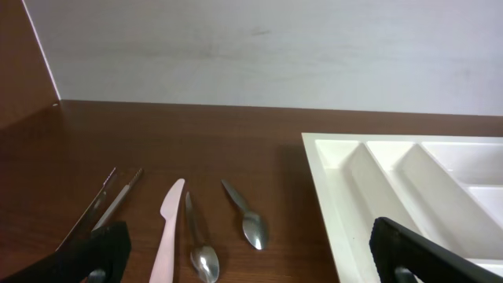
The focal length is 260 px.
To group a napkin with the tray at pixel [421, 180], which side of the photo, right or left, should it be placed on?
Right.
Between saying the tray at pixel [421, 180] is on the photo's right and saying it is on the photo's left, which is accurate, the second or the first?
The first.
